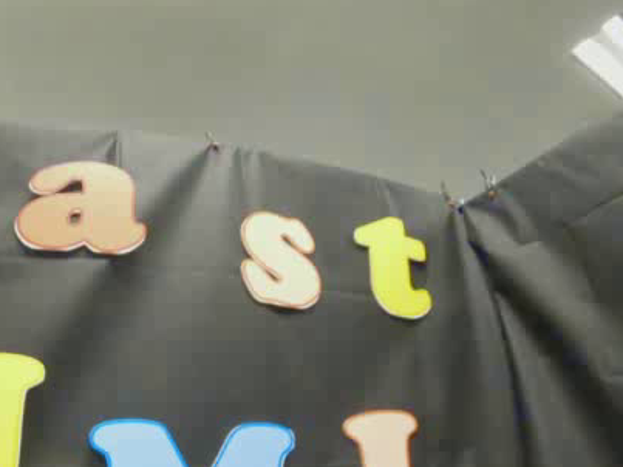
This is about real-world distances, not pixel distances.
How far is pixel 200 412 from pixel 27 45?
6.686 feet

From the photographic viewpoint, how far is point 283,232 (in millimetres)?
1091

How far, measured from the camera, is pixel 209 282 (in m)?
0.919

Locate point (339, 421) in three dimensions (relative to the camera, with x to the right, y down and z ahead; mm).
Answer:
(69, 390, 880)

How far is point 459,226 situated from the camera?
56.13 inches

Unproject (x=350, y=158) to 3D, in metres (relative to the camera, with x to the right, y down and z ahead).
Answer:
(0.226, -0.454, 2.637)

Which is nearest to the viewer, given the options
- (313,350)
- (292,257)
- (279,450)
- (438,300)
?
(279,450)

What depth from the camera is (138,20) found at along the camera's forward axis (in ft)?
6.297

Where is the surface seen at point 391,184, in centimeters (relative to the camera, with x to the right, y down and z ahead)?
(23.9, -16.6, 142.9)

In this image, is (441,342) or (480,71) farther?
(480,71)

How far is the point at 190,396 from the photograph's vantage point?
761 mm

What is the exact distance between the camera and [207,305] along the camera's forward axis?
2.903ft

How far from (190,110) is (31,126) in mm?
1392

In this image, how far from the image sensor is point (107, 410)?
674mm

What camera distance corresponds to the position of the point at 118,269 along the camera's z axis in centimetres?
84.1

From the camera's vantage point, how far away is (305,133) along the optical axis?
8.194 feet

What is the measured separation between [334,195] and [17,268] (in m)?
0.784

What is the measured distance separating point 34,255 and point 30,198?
15.3cm

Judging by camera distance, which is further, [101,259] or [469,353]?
[469,353]

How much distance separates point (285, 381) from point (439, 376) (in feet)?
1.322

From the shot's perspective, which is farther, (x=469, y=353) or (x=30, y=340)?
(x=469, y=353)

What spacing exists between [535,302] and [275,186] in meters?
0.703

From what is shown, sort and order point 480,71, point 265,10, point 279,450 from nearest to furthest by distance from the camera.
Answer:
point 279,450, point 265,10, point 480,71
